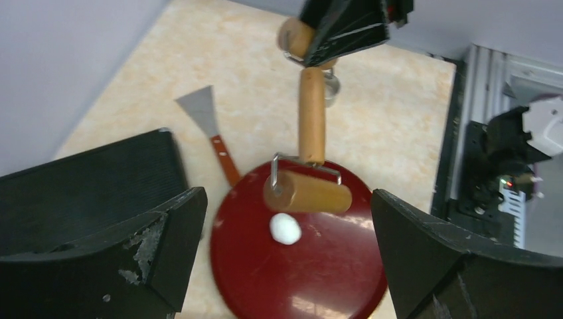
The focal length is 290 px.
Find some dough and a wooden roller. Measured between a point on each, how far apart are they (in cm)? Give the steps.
Dough: pixel (284, 227), depth ≈ 46.9 cm
Wooden roller: pixel (296, 30), depth ≈ 25.6 cm
Difference in the image plane ≈ 22.7 cm
Depth difference = 46.9 − 25.6 = 21.3 cm
Straight-line distance = √(difference in the image plane² + depth difference²) = √(22.7² + 21.3²) = 31.1 cm
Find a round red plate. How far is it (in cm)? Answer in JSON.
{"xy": [315, 278], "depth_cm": 46.8}
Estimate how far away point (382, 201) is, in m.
0.132
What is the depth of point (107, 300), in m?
0.070
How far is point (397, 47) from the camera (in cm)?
71.0
